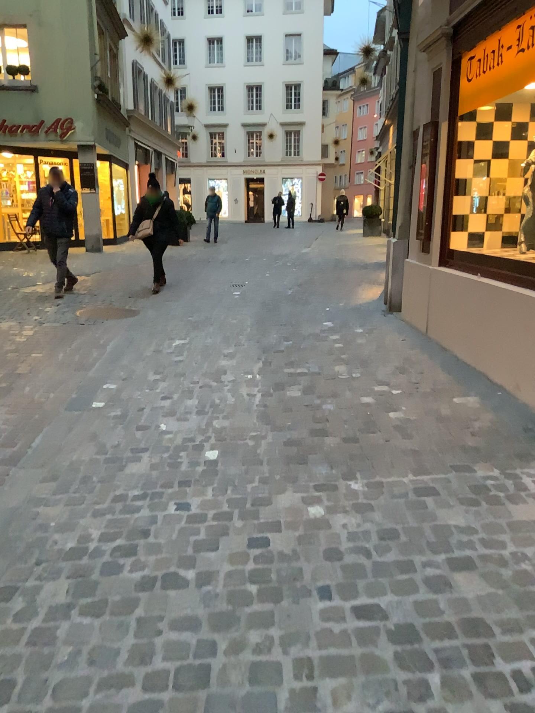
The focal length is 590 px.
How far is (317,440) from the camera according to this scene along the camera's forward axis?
3.19 metres

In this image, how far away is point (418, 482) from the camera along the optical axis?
105 inches

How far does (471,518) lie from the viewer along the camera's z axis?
234cm

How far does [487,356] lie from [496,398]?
0.45m

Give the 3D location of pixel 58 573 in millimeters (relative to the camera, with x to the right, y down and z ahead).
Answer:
(-737, 799, 2090)

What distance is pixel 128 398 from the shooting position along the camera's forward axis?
3.94 meters

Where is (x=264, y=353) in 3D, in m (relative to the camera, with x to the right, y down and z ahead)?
(-0.01, 0.04, 4.90)

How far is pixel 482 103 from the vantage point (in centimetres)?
427

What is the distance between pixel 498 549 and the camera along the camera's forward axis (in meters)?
2.13

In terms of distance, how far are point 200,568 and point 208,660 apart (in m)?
0.43

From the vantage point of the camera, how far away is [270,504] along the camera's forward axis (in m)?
2.52

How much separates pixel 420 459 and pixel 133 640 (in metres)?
1.66

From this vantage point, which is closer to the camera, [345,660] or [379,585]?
[345,660]

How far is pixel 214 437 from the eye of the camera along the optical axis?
10.7ft

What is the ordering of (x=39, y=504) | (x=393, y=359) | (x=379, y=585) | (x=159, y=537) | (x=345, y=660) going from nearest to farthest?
1. (x=345, y=660)
2. (x=379, y=585)
3. (x=159, y=537)
4. (x=39, y=504)
5. (x=393, y=359)

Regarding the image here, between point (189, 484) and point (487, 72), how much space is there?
3.56 metres

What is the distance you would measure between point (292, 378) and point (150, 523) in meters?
2.03

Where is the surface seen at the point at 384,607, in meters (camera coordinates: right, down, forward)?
(0.37, 0.82, 1.86)

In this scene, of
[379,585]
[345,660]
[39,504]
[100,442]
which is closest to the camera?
[345,660]

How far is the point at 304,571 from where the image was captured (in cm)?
205

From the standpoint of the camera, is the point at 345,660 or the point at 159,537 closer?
the point at 345,660

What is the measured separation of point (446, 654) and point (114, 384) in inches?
122
